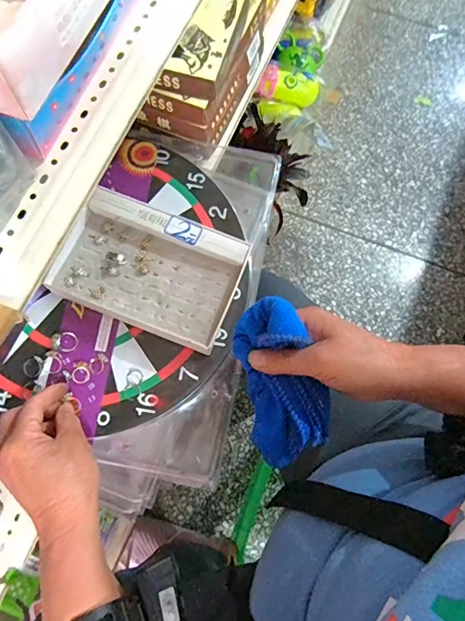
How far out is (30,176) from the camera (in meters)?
0.29

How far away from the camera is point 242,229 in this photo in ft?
1.62

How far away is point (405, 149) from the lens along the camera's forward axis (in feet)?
4.00

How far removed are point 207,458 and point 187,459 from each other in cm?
2.0

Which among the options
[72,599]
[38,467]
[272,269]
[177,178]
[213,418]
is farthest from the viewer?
[272,269]

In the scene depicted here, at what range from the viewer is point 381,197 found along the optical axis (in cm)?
117.9

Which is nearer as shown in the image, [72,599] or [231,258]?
[72,599]

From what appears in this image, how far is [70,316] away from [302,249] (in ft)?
2.58

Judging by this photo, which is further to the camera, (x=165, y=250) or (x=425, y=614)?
(x=165, y=250)

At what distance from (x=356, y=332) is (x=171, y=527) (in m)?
0.79

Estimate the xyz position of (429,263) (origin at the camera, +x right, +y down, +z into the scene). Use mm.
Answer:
(521, -124, 1121)

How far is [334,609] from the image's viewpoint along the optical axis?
29.4 centimetres

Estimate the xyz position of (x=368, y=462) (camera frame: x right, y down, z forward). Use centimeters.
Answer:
(12.3, 13.8, 38.5)

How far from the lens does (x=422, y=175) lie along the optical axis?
1197 mm

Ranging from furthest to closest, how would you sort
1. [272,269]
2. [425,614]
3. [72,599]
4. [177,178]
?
[272,269] > [177,178] > [72,599] > [425,614]

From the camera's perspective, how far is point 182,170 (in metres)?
0.51

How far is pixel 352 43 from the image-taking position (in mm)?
1313

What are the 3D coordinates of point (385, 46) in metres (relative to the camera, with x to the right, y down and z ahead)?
(0.480, -0.827, 1.321)

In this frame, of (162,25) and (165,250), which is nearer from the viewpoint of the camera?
(162,25)

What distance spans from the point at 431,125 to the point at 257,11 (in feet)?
3.03

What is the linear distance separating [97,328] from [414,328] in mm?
867

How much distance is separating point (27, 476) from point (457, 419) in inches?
13.64

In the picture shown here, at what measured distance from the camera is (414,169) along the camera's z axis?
120.5 cm
